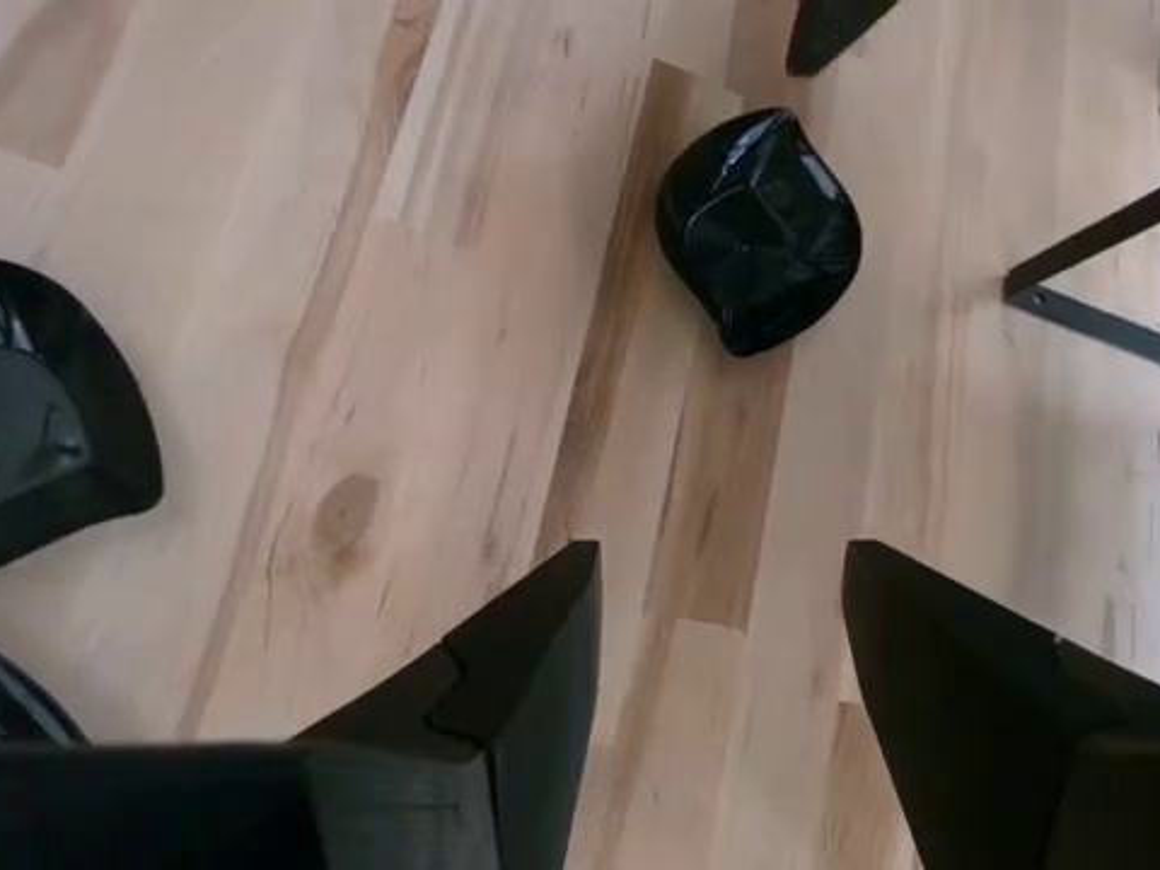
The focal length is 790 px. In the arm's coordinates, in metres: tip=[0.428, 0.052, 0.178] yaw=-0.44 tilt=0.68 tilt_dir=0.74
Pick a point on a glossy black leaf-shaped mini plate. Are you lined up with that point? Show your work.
Glossy black leaf-shaped mini plate: pixel (13, 436)
Where the gripper would land if it went straight down: (537, 615)
Offset right in the picture ≈ -0.164 m
Offset up in the picture ≈ 0.050 m
Picture right, in the arm's axes = (cos(yaw), sin(yaw)) = (cos(-0.44), sin(-0.44)) = (0.905, -0.426)
Picture up, in the arm's axes = (-sin(yaw), cos(yaw)) = (0.426, 0.905)
Move = offset right · picture right + offset up · picture up = -0.164 · (0.905, -0.426) + 0.050 · (0.426, 0.905) = (-0.127, 0.115) m
Goal = tip + move = (0.428, 0.052) + (-0.127, 0.115) = (0.301, 0.167) m
Distance to move = √((-0.127)² + 0.115²) = 0.171 m
Lined up (within 0.02 m)? 0.171 ≥ 0.02, so no
